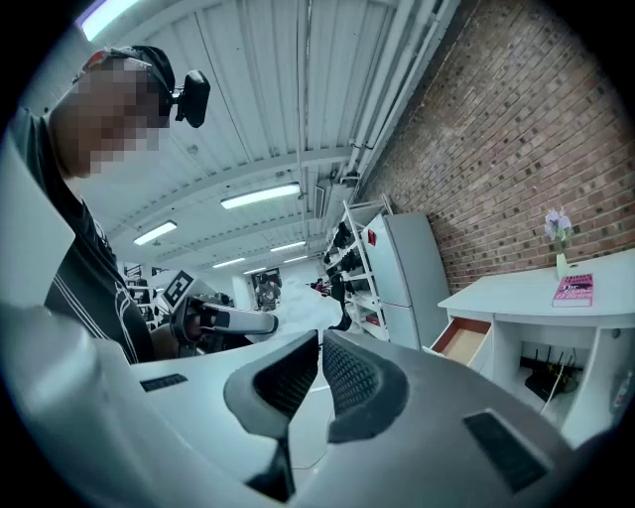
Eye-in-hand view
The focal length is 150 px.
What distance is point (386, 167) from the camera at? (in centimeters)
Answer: about 188.0cm
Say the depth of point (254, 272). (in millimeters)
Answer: about 4689mm
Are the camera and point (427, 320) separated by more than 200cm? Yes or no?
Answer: no
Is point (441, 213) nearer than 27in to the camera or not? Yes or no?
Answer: no
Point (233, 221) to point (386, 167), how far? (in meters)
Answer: about 3.440m
